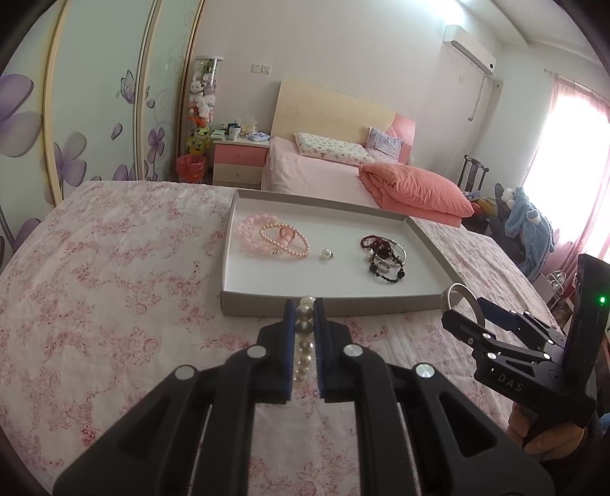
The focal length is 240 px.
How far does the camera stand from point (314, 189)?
1282 mm

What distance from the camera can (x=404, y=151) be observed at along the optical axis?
2.210 metres

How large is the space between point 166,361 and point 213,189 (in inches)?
12.87

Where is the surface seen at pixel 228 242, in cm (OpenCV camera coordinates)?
(-8.8, -0.8, 26.3)

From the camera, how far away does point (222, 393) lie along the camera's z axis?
0.054m

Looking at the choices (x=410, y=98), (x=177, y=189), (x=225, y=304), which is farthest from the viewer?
(x=410, y=98)

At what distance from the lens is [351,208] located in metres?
0.403

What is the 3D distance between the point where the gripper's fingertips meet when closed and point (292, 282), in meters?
0.135

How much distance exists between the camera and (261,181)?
6.194ft

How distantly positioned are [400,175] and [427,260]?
1043 mm

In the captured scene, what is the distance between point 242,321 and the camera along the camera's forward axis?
0.691ft

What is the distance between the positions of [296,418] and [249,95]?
2.278m

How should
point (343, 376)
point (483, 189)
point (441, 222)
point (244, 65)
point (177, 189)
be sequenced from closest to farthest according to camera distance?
1. point (343, 376)
2. point (177, 189)
3. point (441, 222)
4. point (244, 65)
5. point (483, 189)

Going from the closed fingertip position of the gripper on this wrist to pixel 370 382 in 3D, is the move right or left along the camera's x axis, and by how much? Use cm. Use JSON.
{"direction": "right", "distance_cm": 2.0}

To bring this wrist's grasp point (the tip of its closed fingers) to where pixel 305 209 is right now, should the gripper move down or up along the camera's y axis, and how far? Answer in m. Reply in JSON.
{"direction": "up", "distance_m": 0.101}

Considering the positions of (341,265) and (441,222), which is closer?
(341,265)

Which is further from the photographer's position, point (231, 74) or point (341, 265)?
point (231, 74)

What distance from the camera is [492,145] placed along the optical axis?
206.4 centimetres

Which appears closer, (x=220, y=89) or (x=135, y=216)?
(x=135, y=216)

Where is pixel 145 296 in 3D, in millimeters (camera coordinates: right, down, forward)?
(-162, 48, 196)

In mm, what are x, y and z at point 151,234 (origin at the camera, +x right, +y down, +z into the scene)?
(-206, -19, 267)

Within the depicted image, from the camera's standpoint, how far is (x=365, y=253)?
1.136 ft

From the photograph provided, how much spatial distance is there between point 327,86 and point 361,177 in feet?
3.508

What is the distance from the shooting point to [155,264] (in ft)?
0.762

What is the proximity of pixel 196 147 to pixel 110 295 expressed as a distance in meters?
1.976

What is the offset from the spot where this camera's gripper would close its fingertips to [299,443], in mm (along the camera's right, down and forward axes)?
(-3, 111, 1)

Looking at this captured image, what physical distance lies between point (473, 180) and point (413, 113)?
1.045m
